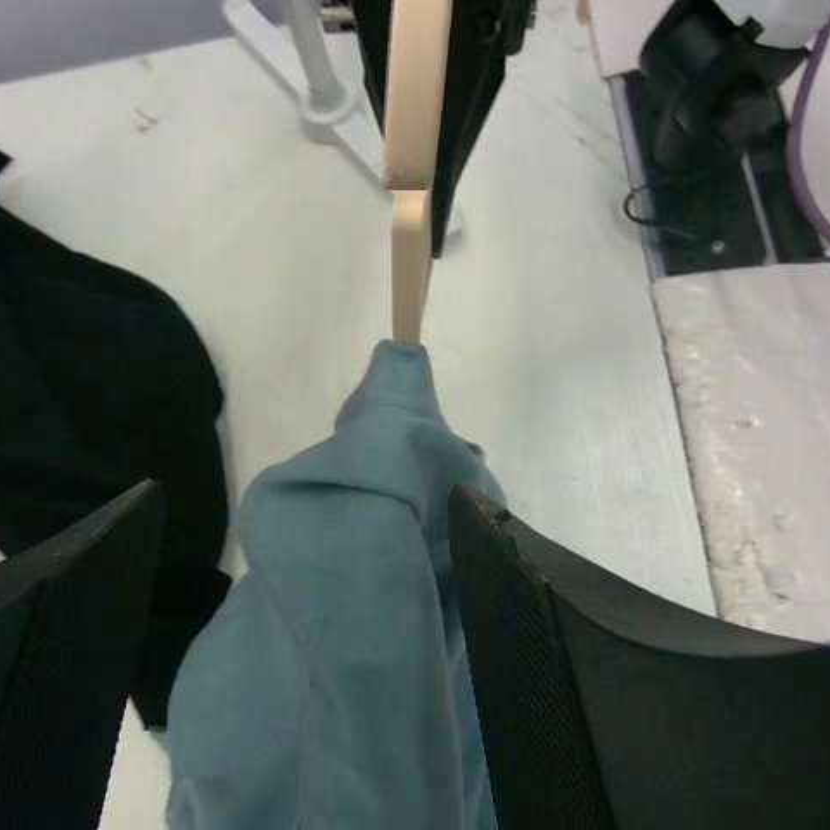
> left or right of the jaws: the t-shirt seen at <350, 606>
Right.
